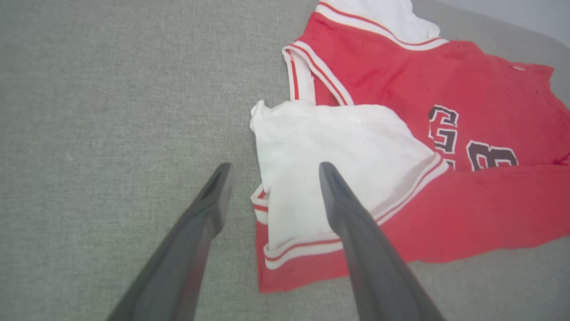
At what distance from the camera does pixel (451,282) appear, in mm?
186 millimetres
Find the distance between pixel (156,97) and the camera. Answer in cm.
17.2 centimetres
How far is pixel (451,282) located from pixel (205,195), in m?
0.230 metres
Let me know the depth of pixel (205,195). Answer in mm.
83 millimetres
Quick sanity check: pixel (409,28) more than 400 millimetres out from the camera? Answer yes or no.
no
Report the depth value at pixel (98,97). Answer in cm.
16.3 centimetres
